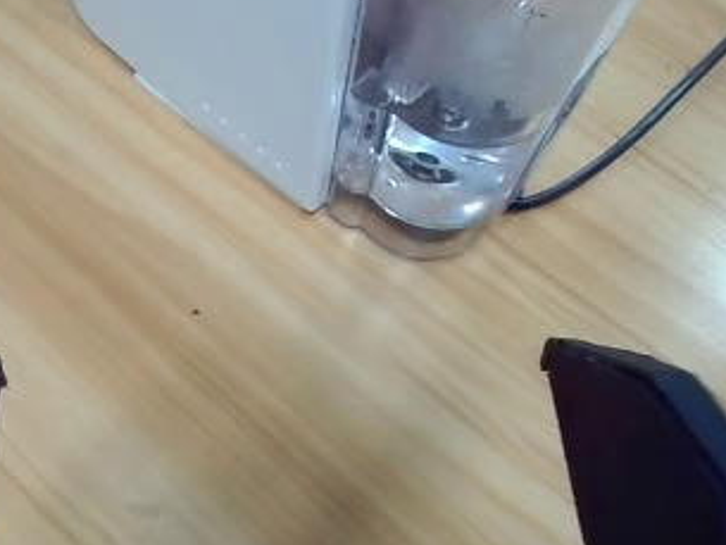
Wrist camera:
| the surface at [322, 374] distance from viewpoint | 0.305 m. |
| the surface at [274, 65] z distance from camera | 0.290 m. |
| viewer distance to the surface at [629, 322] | 0.341 m. |
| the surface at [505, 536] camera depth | 0.280 m. |
